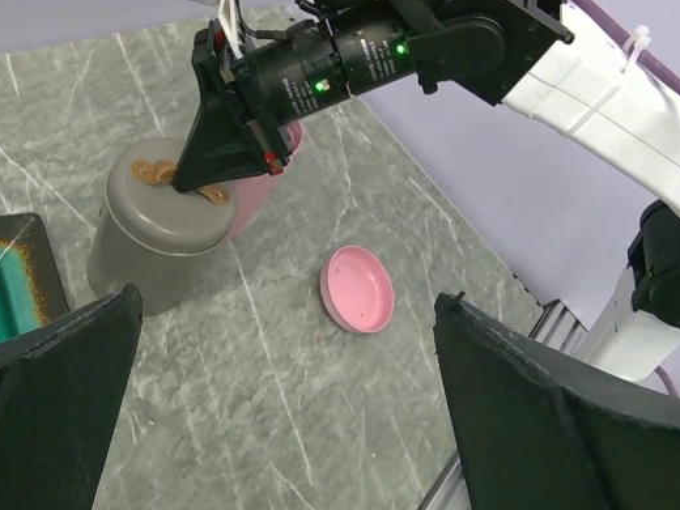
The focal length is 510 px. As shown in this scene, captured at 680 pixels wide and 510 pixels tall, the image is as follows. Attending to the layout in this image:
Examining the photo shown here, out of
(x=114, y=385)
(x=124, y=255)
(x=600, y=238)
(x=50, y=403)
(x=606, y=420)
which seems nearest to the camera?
(x=606, y=420)

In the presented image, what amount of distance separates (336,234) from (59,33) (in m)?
0.437

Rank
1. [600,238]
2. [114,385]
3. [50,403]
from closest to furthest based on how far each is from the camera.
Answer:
1. [50,403]
2. [114,385]
3. [600,238]

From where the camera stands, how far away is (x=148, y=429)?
46.8 centimetres

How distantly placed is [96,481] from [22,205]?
477mm

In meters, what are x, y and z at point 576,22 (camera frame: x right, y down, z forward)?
(0.140, -0.138, 0.306)

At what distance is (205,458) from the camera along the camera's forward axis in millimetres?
483

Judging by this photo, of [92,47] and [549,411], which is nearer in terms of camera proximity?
[549,411]

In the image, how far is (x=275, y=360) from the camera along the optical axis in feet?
1.865

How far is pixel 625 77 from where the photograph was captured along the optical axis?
0.308 metres

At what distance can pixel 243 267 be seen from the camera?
0.603 m

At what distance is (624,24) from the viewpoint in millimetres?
664

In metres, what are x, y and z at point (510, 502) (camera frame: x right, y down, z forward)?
(0.031, 0.046, 0.097)

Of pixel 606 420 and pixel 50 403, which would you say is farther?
pixel 50 403

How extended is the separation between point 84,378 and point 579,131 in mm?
323

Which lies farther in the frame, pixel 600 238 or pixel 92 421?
pixel 600 238

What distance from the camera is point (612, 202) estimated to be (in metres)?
0.771

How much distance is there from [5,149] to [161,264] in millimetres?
262

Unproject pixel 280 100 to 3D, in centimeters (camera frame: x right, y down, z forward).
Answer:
(-4.0, -10.4, 33.9)

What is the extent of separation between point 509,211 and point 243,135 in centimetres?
61.4

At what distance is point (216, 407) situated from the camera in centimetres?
51.1

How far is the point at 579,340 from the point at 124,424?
72.1 cm

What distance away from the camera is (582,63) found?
0.990ft
